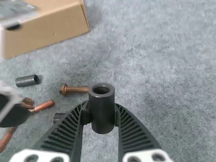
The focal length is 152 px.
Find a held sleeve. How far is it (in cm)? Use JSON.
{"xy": [101, 101], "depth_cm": 10.8}
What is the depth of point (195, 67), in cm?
25.8
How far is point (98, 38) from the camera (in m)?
0.31
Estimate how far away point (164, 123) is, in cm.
22.4
